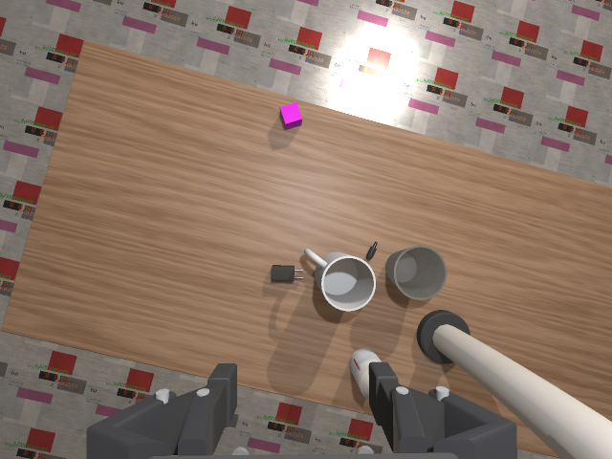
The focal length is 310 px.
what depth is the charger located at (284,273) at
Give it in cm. Roughly 51.6 centimeters from the viewpoint.
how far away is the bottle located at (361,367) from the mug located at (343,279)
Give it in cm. roughly 14.3 centimeters
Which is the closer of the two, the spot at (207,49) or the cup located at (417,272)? The cup located at (417,272) is the nearer one.
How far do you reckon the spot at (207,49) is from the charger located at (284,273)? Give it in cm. It's about 128.2 centimeters.
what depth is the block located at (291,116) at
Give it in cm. The depth is 51.4 centimeters.
